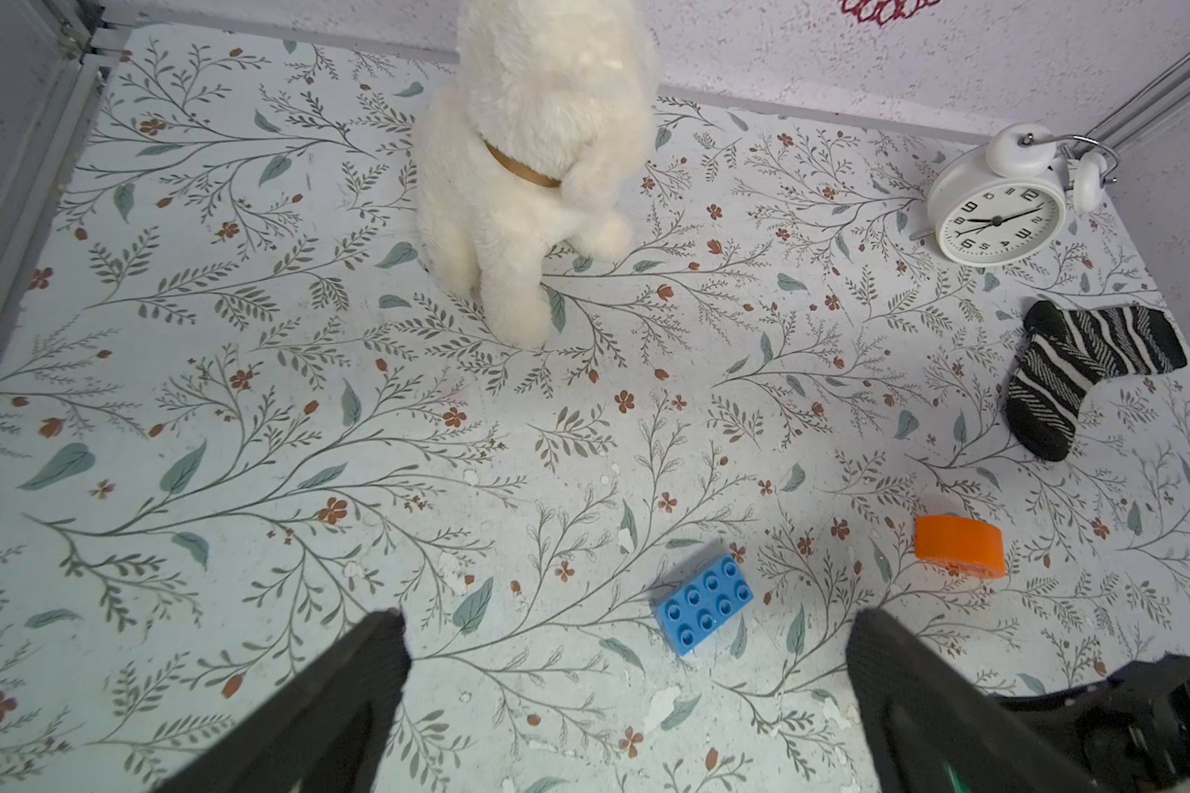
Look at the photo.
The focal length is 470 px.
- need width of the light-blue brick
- 1.4 inches
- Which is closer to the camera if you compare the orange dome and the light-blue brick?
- the light-blue brick
